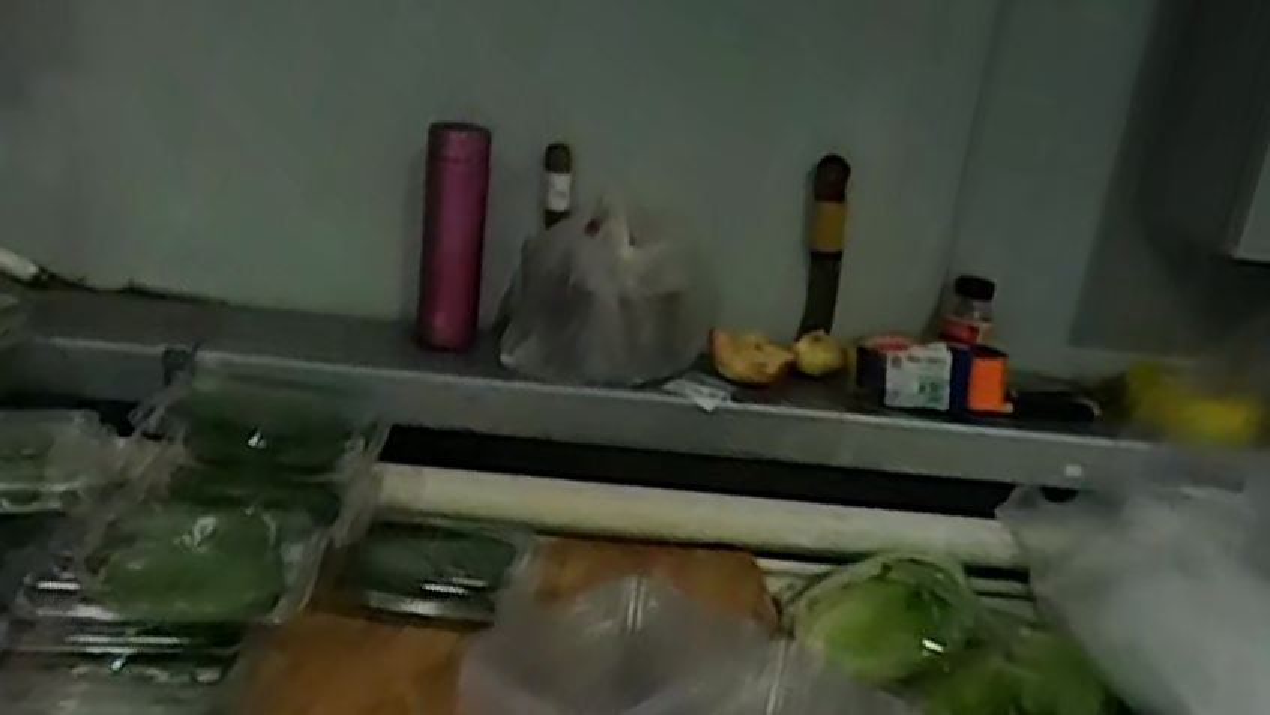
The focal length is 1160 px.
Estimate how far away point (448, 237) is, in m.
1.143
